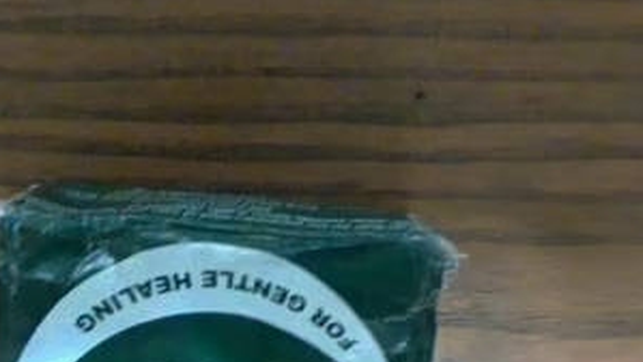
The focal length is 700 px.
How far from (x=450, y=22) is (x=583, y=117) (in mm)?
29

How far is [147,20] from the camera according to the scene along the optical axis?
112mm

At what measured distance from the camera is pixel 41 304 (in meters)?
0.09

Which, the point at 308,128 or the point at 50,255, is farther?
the point at 308,128

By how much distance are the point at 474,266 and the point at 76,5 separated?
0.260ft

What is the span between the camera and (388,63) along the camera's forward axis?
118 millimetres

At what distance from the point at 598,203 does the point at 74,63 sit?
0.09 meters

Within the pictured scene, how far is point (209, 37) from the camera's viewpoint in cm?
11.3

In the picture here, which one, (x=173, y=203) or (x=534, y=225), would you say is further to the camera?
(x=534, y=225)

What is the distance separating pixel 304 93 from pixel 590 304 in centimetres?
6.4

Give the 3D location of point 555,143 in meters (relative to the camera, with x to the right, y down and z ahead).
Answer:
(0.040, -0.006, 0.123)

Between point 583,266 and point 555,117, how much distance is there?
0.03 metres

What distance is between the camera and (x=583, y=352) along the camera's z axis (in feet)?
0.42

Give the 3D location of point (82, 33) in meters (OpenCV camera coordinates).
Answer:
(-0.038, -0.023, 0.111)

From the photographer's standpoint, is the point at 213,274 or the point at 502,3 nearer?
the point at 213,274

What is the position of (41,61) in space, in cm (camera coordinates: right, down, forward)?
(-4.5, -1.9, 11.0)

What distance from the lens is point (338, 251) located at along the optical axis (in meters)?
0.09

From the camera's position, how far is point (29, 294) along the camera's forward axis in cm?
9.0

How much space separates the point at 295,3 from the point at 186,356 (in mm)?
59

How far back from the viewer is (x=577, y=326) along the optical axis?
0.416ft

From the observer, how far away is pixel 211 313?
0.308 ft
